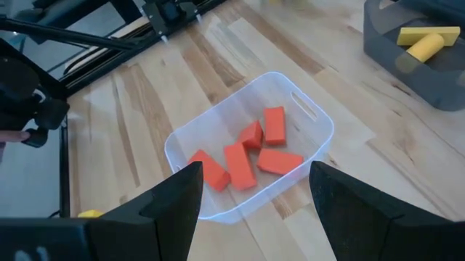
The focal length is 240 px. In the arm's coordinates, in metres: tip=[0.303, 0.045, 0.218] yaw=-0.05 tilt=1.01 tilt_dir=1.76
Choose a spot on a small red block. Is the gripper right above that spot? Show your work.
Small red block: at (277, 162)
Spot straight below the gripper: (309, 247)
Gap right in the image ~ -0.024 m
Gap up in the image ~ 0.108 m
Image right, in the arm's axes = (cos(yaw), sin(yaw)) = (cos(-0.05), sin(-0.05)) = (0.999, -0.050)
Image up, in the arm's axes = (-sin(yaw), cos(yaw)) = (0.050, 0.999)
Move = gap right * image right + gap up * image up = -0.024 * (0.999, -0.050) + 0.108 * (0.050, 0.999) = (-0.019, 0.109) m
New position = tip + move = (0.303, 0.045) + (-0.019, 0.109) = (0.284, 0.154) m
Length of the move = sqrt((-0.019)**2 + 0.109**2) = 0.111 m
Lined up (within 0.02 m)? 0.111 >= 0.02, so no
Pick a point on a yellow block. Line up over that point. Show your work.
Yellow block: at (412, 33)
Spot straight below the gripper: (309, 247)
Gap right in the image ~ 0.210 m
Gap up in the image ~ 0.289 m
Image right, in the arm's axes = (cos(yaw), sin(yaw)) = (cos(-0.05), sin(-0.05)) = (0.999, -0.050)
Image up, in the arm's axes = (-sin(yaw), cos(yaw)) = (0.050, 0.999)
Move = gap right * image right + gap up * image up = 0.210 * (0.999, -0.050) + 0.289 * (0.050, 0.999) = (0.224, 0.278) m
New position = tip + move = (0.303, 0.045) + (0.224, 0.278) = (0.527, 0.323) m
Length of the move = sqrt(0.224**2 + 0.278**2) = 0.357 m
Lined up already (within 0.02 m)? 0.357 >= 0.02, so no
